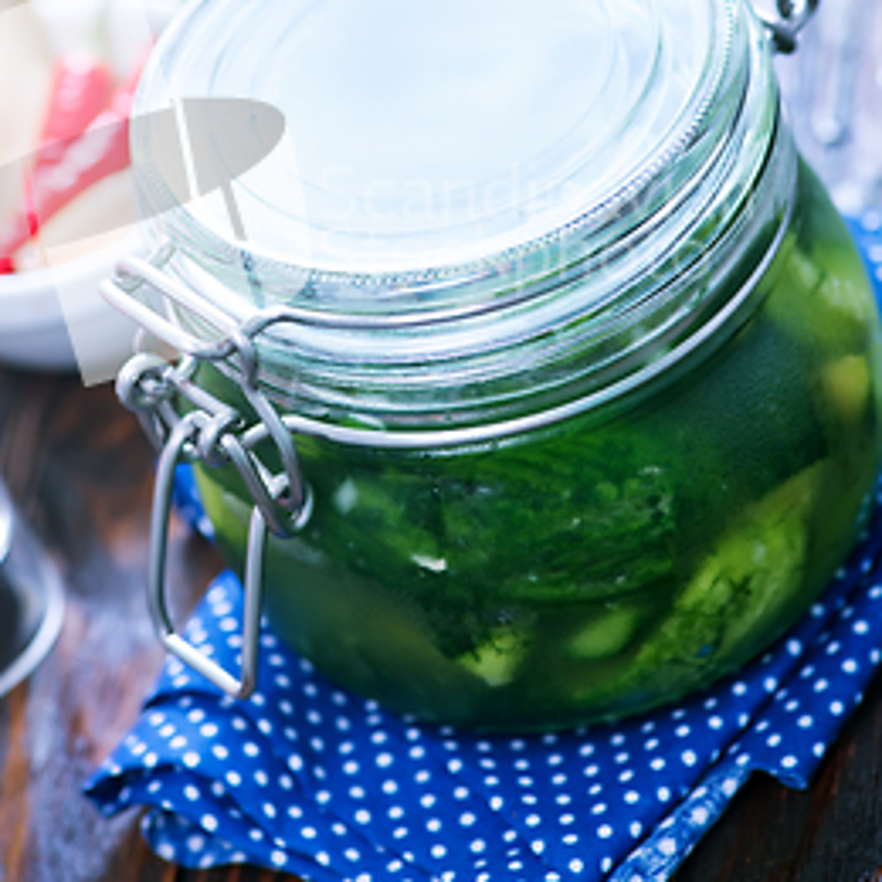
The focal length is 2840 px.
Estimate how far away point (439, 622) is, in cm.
44.0
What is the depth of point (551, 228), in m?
0.413
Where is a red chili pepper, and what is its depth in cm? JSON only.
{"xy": [72, 171], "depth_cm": 52.5}
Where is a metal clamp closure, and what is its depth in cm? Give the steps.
Position in the image: (208, 446)
Endpoints: (161, 269), (252, 690)
Size in pixels = sqrt((252 - 161)^2 + (690 - 269)^2) = 431 px
Real size: about 6.5 cm
Depth = focal length * real size / size in pixels = 2840 * 6.5 / 431 = 42.8 cm
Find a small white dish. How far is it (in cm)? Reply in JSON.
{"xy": [25, 296], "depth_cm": 51.8}
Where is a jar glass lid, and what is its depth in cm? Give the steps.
Position in the image: (452, 83)
Endpoints: (140, 171), (737, 1)
Size in pixels = sqrt((737 - 140)^2 + (171 - 1)^2) = 621 px
Real size: about 9.6 cm
Depth = focal length * real size / size in pixels = 2840 * 9.6 / 621 = 43.9 cm
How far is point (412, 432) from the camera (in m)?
0.427
